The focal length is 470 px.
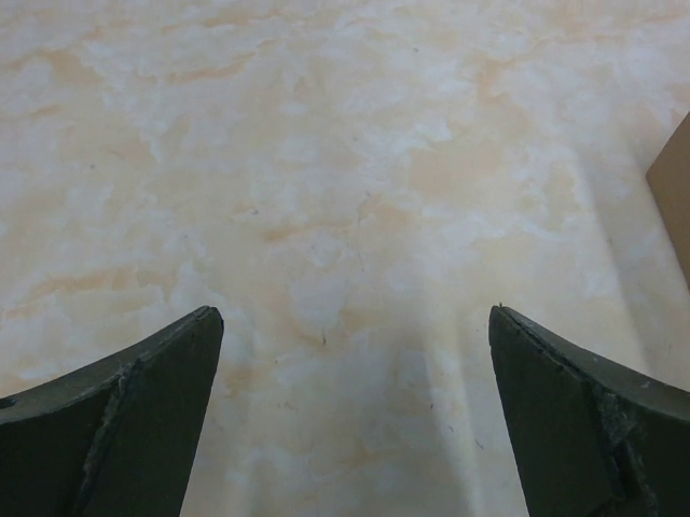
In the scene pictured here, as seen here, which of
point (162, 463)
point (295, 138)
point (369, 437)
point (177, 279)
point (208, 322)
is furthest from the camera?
point (295, 138)

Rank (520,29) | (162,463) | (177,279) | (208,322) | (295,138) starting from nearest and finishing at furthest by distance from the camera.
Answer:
(162,463), (208,322), (177,279), (295,138), (520,29)

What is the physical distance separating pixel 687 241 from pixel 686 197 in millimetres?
19

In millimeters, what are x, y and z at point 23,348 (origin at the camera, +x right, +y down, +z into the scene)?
(-148, 42, 215)

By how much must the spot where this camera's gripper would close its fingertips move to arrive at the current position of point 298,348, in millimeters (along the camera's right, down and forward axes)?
(-23, 20, 53)

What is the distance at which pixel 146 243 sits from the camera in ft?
0.772

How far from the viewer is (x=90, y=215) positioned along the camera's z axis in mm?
247

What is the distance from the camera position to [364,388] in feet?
0.626

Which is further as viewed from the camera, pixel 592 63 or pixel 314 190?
pixel 592 63

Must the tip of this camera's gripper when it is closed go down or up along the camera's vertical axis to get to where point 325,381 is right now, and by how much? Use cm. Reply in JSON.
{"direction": "down", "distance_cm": 3.2}

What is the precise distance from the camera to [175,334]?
0.118 metres

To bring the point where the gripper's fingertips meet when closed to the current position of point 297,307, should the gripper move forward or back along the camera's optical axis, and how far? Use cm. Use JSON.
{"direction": "forward", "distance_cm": 6.1}

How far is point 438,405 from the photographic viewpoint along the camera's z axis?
0.606 ft

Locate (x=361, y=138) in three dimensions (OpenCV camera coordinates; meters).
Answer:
(0.009, -0.065, 0.254)

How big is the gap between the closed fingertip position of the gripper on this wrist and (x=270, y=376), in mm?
66

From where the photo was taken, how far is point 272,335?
20.6cm

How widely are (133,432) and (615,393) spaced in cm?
9.1

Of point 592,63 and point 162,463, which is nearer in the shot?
point 162,463

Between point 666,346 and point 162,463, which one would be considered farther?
point 666,346

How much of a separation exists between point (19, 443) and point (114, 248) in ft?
0.626

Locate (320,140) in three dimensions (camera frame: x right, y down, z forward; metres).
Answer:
(-0.013, -0.065, 0.256)

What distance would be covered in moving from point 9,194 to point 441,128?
24.3 cm

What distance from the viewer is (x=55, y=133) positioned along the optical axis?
280 millimetres

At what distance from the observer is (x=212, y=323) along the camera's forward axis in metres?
0.145

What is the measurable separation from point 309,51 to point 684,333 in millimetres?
251

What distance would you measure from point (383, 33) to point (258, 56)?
8.0 centimetres

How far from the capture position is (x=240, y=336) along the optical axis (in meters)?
0.207
